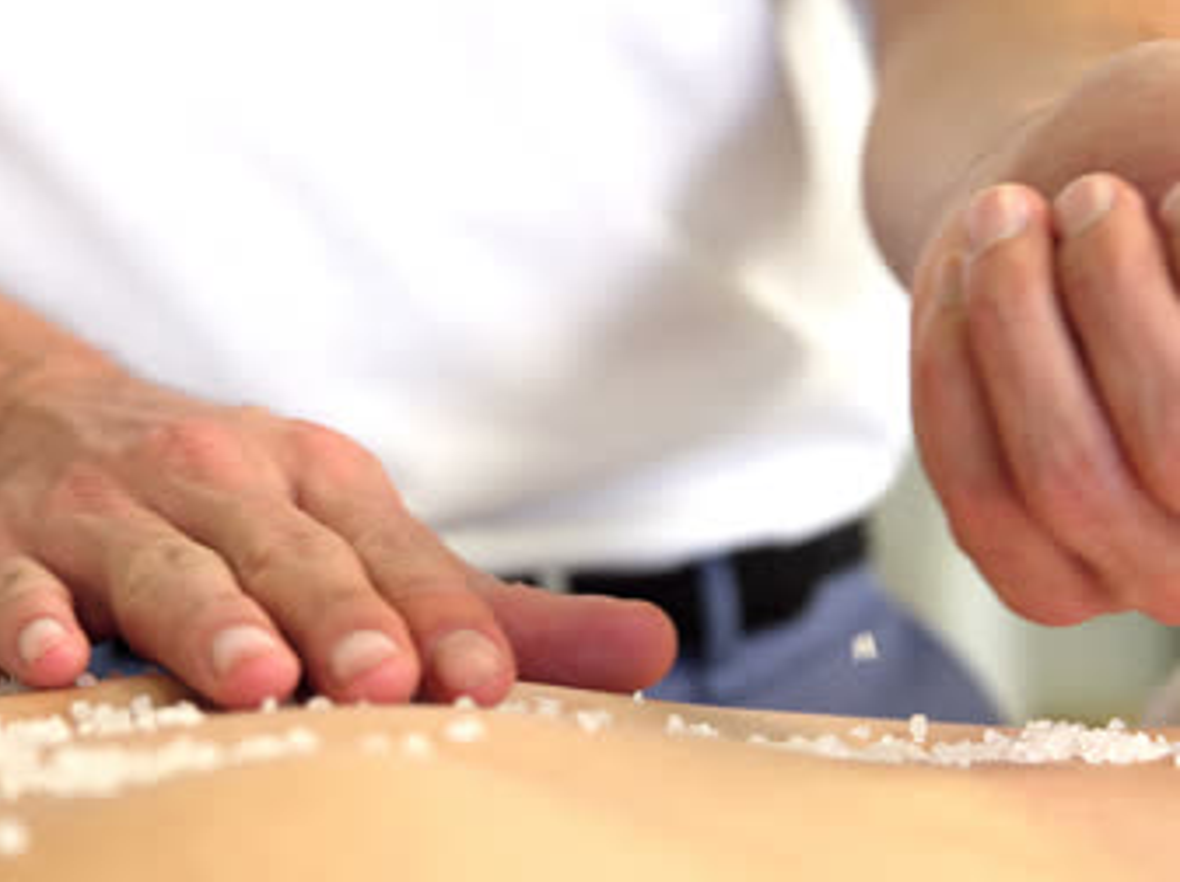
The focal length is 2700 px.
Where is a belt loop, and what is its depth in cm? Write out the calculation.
Location: (719, 607)
Opposite edges: (719, 558), (719, 659)
Size in the image = 659 - 558 = 101 px
Physical size ≈ 3.6 cm
Depth = focal length · physical size / size in the image = 2700 · 3.6 / 101 = 96.2 cm
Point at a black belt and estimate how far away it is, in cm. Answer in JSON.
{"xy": [667, 586], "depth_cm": 97.1}
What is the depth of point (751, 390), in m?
1.00
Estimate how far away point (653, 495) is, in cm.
98.7
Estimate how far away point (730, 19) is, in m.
0.98
